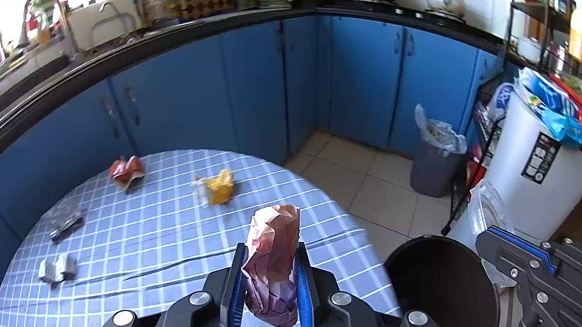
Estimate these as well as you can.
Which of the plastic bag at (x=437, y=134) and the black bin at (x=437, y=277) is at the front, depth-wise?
the black bin

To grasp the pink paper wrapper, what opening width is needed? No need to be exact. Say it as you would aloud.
twenty millimetres

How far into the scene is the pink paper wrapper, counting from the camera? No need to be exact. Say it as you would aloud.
ninety-five millimetres

